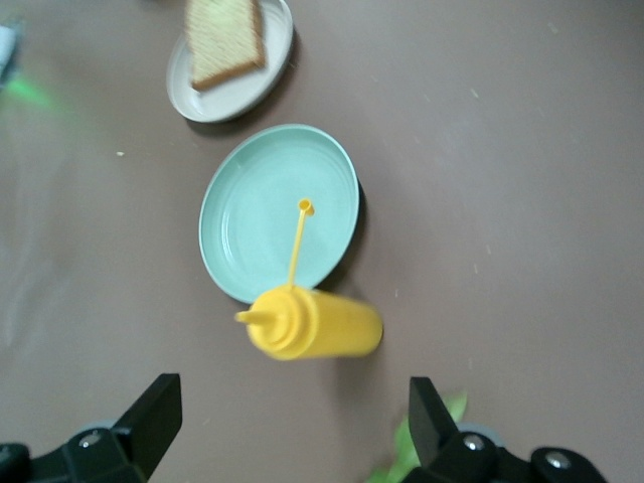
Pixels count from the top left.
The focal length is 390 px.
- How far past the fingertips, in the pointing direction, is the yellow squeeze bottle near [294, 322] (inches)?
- about 2.7 in
